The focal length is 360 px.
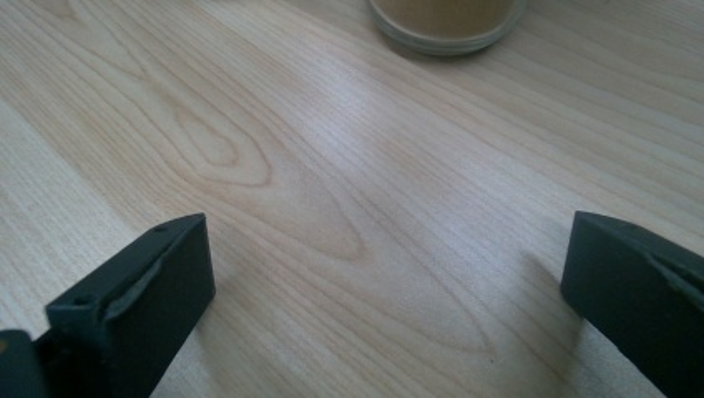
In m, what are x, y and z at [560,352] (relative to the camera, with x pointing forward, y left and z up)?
(0.112, -0.065, -0.048)

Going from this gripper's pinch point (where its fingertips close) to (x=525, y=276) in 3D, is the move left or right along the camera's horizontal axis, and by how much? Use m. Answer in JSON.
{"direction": "right", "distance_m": 0.051}

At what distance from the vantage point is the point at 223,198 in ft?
0.453

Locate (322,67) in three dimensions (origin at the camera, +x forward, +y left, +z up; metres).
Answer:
(0.170, 0.013, 0.062)

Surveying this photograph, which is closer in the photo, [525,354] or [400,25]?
[525,354]

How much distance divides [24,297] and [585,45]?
10.06 inches

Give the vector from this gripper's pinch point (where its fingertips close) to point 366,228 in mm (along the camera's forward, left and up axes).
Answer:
(20, 3, -4)

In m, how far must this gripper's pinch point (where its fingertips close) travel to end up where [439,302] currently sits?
0.035

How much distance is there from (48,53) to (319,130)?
5.64 inches

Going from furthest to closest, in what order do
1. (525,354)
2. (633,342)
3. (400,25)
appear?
(400,25), (525,354), (633,342)

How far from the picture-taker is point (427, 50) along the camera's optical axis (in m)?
0.171

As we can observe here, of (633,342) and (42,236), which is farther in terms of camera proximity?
(42,236)

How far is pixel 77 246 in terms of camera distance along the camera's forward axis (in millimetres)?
129

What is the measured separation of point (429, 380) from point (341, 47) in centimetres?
14.9

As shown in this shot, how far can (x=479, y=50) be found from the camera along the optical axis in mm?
175

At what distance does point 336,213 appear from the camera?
135 mm

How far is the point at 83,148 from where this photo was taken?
149mm

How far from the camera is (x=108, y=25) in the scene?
0.186 metres

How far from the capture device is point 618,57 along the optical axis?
0.567 ft

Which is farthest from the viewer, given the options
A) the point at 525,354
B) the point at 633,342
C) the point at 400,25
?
the point at 400,25

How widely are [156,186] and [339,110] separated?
80 mm

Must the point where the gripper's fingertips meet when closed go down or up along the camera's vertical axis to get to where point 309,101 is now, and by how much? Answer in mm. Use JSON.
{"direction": "up", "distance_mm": 50}

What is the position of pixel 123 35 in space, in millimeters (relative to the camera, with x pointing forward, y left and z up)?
(182, 116, 83)

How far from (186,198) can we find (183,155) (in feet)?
0.068

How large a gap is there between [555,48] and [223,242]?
17.7 centimetres

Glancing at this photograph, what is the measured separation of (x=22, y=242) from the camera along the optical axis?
13.0 centimetres
